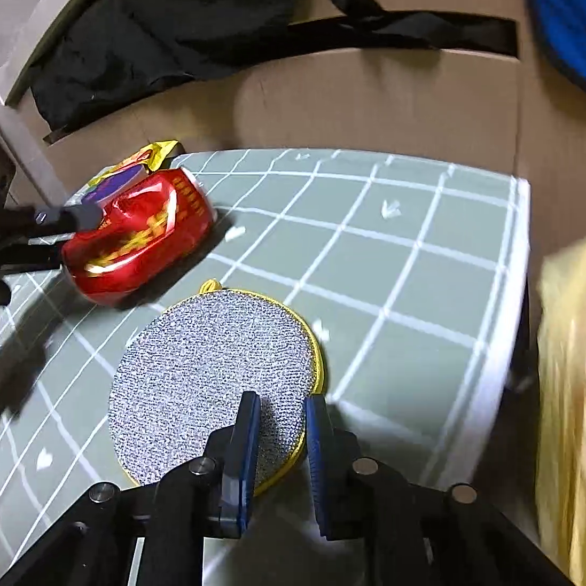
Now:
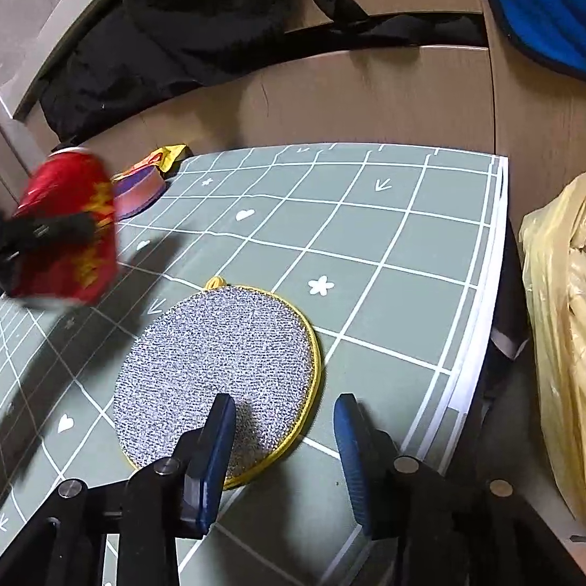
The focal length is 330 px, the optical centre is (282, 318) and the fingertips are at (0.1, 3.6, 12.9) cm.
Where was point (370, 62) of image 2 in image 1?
[383, 63]
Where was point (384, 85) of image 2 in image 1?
[397, 90]
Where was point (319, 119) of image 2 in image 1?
[321, 124]
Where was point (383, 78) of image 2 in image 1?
[397, 82]
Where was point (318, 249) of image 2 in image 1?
[315, 284]
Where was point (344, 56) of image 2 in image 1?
[354, 55]
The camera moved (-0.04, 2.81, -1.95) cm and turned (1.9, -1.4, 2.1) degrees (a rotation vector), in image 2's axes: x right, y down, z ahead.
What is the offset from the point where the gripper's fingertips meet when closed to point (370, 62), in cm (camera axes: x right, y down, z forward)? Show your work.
Match in image 1: (383, 63)
Lens distortion: too large to triangulate
Estimated depth: about 19.9 cm
Right of the camera: about 7.1 cm
Down from the camera: about -20.7 cm
Offset = (right, down, depth) - fingertips = (7.1, -20.7, 19.9) - (0.1, 3.6, 12.9) = (7.0, -24.3, 7.0) cm
Between the fingers? no
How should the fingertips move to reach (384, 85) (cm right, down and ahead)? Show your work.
Match in image 1: (397, 90)
Lens distortion: too large to triangulate
Estimated depth: about 21.0 cm
Right of the camera: about 8.3 cm
Down from the camera: about -19.0 cm
Offset = (right, down, depth) - fingertips = (8.3, -19.0, 21.0) - (0.1, 3.6, 12.9) = (8.2, -22.6, 8.1) cm
Between the fingers? no
